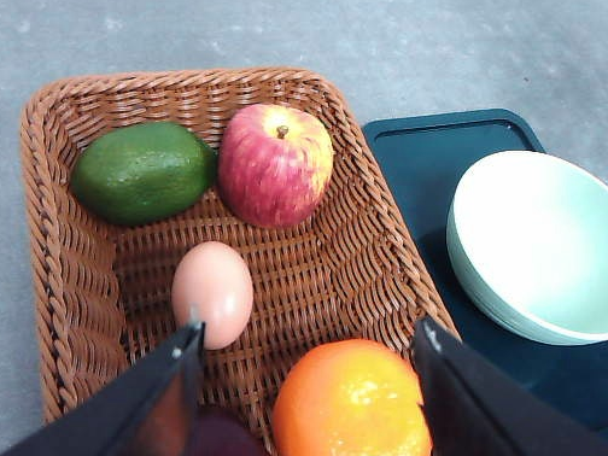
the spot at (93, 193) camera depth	12.2 inches
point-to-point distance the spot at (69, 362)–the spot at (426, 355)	7.4 inches
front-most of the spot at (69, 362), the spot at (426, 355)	the spot at (426, 355)
